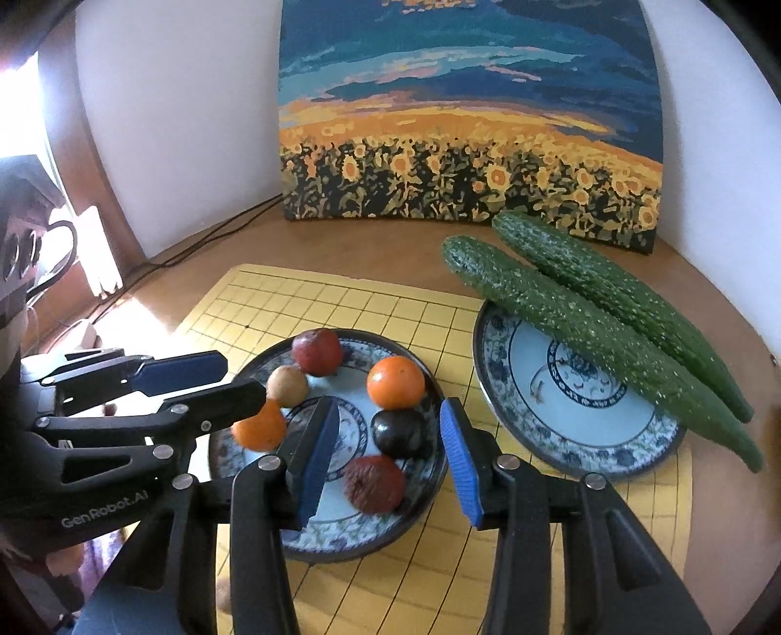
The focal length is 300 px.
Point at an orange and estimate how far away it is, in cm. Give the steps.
Location: (397, 382)
Edges: (367, 382), (424, 382)
Span in the image = 424 - 367 = 57 px
Real span ~ 3.0 cm
Depth = focal length * real span / span in the image = 300 * 3.0 / 57 = 15.8 cm
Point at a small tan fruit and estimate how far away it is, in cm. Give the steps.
Location: (288, 387)
Edges: (271, 373), (305, 398)
Span in the image = sqrt((305 - 271)**2 + (398 - 373)**2) = 42 px
Real span ~ 2.5 cm
Depth = focal length * real span / span in the image = 300 * 2.5 / 42 = 17.9 cm
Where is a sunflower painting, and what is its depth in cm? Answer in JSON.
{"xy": [416, 109], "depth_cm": 26.9}
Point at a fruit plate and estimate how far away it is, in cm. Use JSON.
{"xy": [337, 532], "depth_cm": 12.5}
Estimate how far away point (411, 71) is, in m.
0.245
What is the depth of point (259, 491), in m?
0.063
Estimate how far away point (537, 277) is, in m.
0.170
